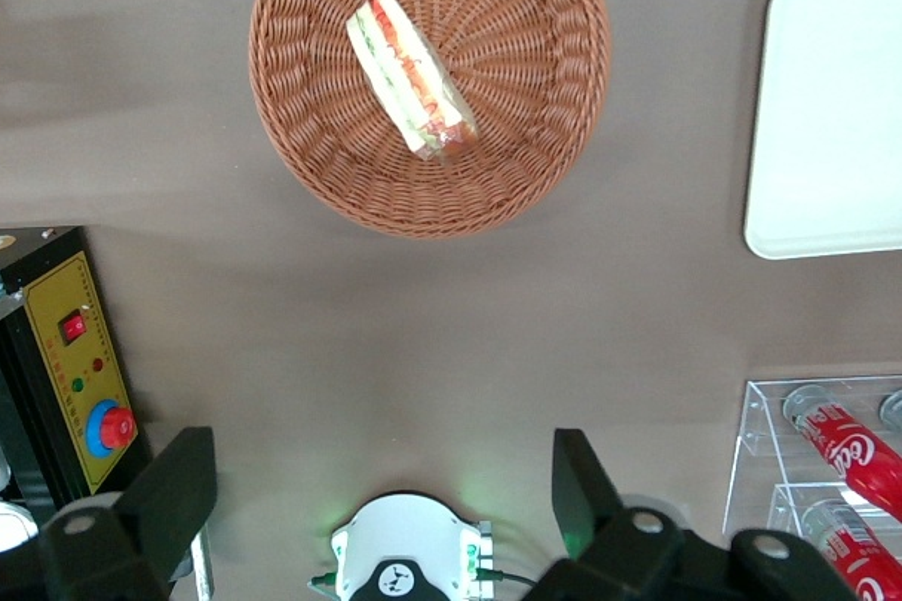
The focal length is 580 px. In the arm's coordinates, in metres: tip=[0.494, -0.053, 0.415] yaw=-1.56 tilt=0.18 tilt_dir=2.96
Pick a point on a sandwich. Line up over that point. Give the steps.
Sandwich: pixel (411, 74)
Spot straight below the gripper: (431, 162)
Error right in the picture ≈ -0.011 m
Error up in the picture ≈ 0.083 m
Picture right, in the arm's axes = (cos(yaw), sin(yaw)) = (cos(-1.56), sin(-1.56)) = (0.011, -1.000)
Picture up, in the arm's axes = (-sin(yaw), cos(yaw)) = (1.000, 0.011)
Move = error right · picture right + error up · picture up = -0.011 · (0.011, -1.000) + 0.083 · (1.000, 0.011) = (0.083, 0.012) m
Target = tip + move = (0.494, -0.053) + (0.083, 0.012) = (0.577, -0.041) m
Distance to move = √(0.083² + 0.012²) = 0.084 m
Lined up already (within 0.02 m)? 0.084 ≥ 0.02, so no
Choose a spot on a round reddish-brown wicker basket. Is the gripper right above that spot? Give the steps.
Round reddish-brown wicker basket: pixel (307, 141)
Spot straight below the gripper: (431, 162)
Error right in the picture ≈ -0.109 m
Error up in the picture ≈ 0.024 m
Picture right, in the arm's axes = (cos(yaw), sin(yaw)) = (cos(-1.56), sin(-1.56)) = (0.011, -1.000)
Picture up, in the arm's axes = (-sin(yaw), cos(yaw)) = (1.000, 0.011)
Move = error right · picture right + error up · picture up = -0.109 · (0.011, -1.000) + 0.024 · (1.000, 0.011) = (0.023, 0.109) m
Target = tip + move = (0.494, -0.053) + (0.023, 0.109) = (0.517, 0.056) m
Distance to move = √(0.023² + 0.109²) = 0.111 m
Lined up (within 0.02 m)? 0.111 ≥ 0.02, so no
